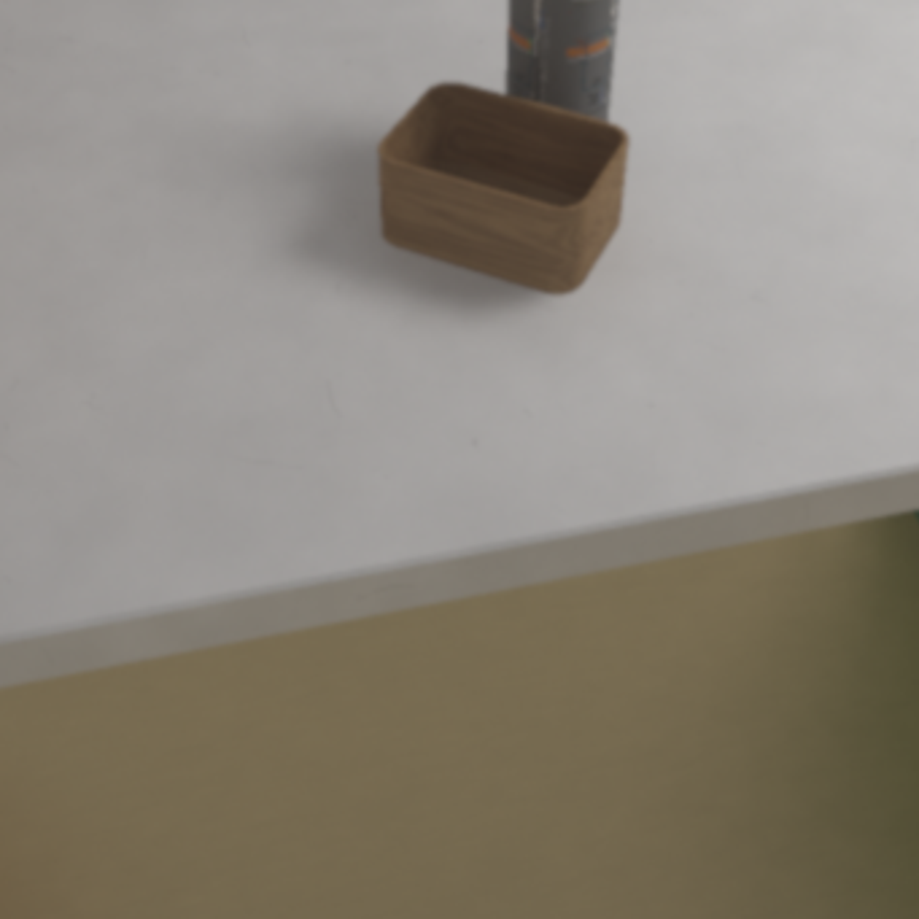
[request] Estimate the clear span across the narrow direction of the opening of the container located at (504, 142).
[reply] 3 inches
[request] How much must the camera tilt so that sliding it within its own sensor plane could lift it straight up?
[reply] 48 deg
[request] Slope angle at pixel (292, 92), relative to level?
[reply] 0 deg
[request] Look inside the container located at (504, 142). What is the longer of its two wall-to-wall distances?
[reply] 4 inches
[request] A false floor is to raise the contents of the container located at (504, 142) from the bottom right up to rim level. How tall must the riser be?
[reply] 2 inches
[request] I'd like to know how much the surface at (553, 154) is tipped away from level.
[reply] 90 deg
